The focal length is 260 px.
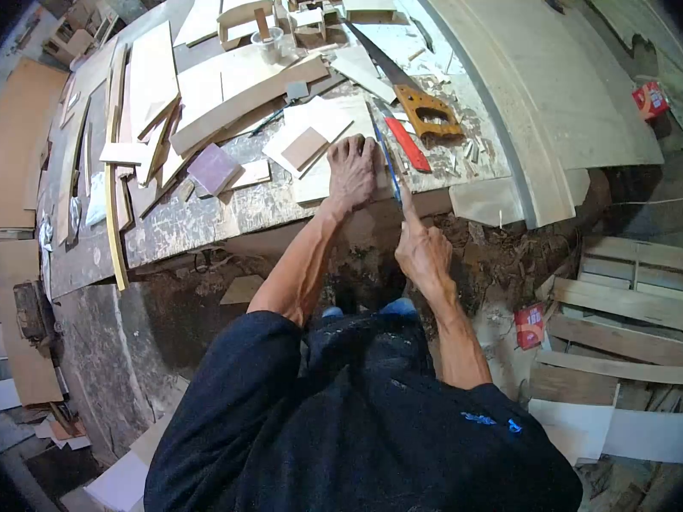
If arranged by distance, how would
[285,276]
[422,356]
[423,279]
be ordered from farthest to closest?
[422,356]
[423,279]
[285,276]

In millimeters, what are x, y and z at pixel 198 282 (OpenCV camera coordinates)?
(-848, 156, 1383)

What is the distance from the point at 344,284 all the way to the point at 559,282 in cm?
140.4

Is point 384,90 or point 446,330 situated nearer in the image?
point 446,330

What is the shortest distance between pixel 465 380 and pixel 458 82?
2.141 feet

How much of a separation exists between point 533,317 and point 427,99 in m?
1.423

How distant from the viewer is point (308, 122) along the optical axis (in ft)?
1.593

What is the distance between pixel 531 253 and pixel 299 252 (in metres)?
1.573

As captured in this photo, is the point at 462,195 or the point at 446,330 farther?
the point at 462,195

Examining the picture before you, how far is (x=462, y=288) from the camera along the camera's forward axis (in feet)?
4.502

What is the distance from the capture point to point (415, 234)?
0.372 m

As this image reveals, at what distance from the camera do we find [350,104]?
1.593 ft

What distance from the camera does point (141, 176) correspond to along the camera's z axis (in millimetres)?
436

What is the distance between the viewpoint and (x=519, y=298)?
4.264 feet

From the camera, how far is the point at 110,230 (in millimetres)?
466

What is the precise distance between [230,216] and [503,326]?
1547 millimetres

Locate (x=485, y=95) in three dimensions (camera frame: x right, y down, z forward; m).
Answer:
(0.348, -0.390, 0.476)

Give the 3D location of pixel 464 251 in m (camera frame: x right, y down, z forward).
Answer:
(0.691, -0.024, 1.360)

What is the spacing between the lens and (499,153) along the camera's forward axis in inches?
19.34

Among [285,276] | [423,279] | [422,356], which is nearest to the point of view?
[285,276]

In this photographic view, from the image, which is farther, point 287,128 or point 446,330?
point 287,128

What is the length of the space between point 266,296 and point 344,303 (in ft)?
3.498

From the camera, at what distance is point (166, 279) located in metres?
1.401
